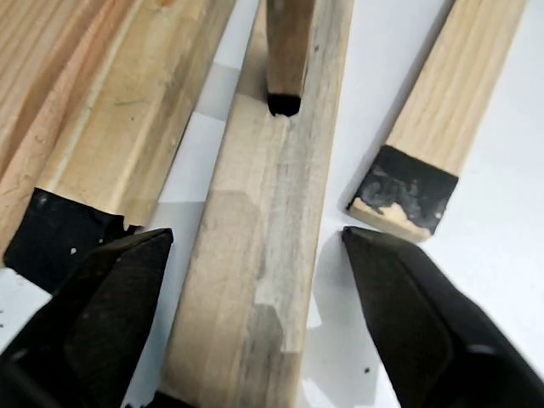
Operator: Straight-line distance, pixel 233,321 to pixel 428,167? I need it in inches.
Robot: About 3.5 inches.
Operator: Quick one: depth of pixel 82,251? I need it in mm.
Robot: Around 91 millimeters.
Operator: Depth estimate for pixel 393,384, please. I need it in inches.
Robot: Around 2.8 inches.
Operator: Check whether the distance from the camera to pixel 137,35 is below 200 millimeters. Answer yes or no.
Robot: yes
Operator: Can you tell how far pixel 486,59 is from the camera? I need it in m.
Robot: 0.108 meters or so.
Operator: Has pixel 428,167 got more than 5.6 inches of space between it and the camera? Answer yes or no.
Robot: no
